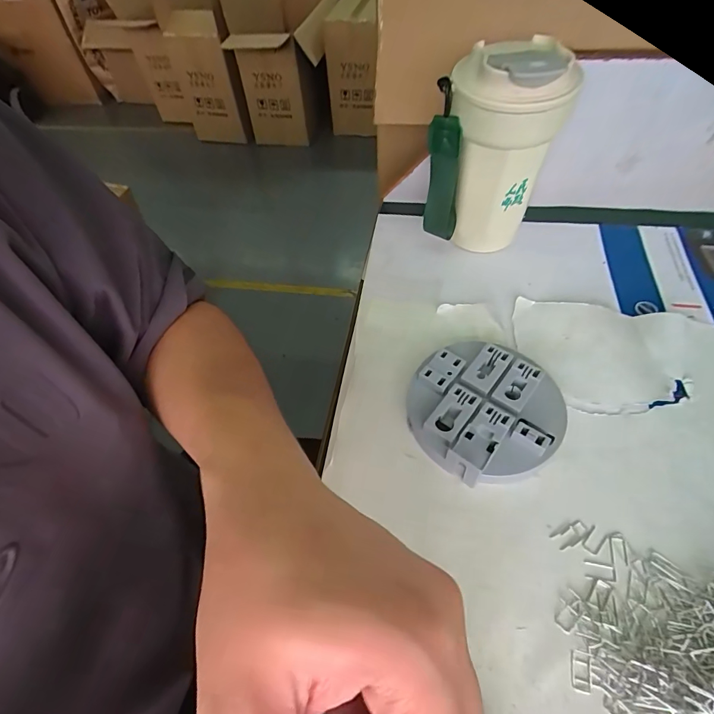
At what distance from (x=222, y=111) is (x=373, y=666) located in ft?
7.536

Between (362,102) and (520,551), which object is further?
(362,102)

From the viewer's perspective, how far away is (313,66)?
1.673 m

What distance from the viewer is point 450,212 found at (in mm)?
353

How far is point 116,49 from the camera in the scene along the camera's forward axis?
2.057 metres

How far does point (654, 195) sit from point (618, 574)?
35.9 centimetres

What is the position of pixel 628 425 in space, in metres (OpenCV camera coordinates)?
(0.185, 0.047, 0.279)

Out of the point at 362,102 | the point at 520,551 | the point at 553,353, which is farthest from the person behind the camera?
the point at 362,102

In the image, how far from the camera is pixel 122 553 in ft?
0.782

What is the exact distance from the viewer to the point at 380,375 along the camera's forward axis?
314 mm

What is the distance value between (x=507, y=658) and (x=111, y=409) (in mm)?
251

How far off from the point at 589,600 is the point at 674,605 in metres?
0.041

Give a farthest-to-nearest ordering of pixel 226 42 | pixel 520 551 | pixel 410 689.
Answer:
1. pixel 226 42
2. pixel 520 551
3. pixel 410 689

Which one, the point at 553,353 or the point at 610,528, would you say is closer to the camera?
the point at 610,528

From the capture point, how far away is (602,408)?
286mm

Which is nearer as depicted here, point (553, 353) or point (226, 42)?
point (553, 353)

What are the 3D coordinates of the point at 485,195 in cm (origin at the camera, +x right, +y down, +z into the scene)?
(10.4, -13.1, 33.3)

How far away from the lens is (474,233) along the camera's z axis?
0.373m

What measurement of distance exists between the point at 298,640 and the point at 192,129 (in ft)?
8.411

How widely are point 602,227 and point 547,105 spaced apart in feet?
0.553

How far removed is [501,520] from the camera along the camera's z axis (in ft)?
0.820

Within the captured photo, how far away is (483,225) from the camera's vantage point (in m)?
0.363

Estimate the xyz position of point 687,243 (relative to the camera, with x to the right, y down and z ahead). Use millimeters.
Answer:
(304, -105, 378)
